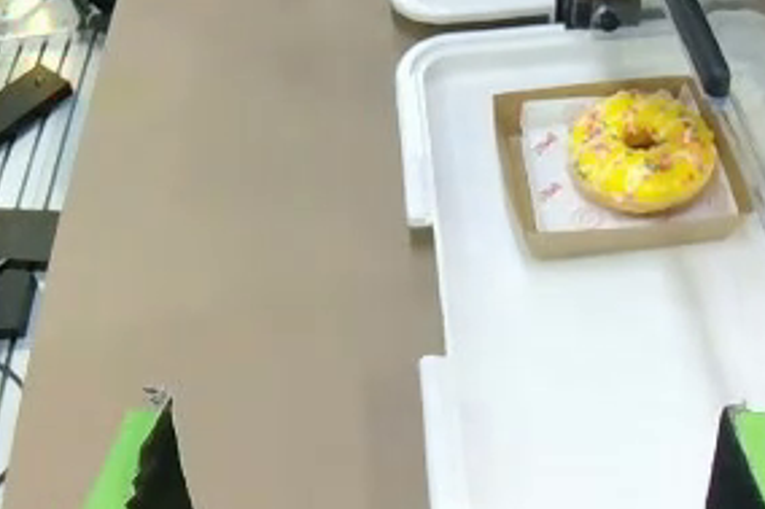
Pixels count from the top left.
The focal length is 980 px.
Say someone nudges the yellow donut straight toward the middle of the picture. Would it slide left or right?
Left.

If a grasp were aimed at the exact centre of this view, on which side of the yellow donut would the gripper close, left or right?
Left.

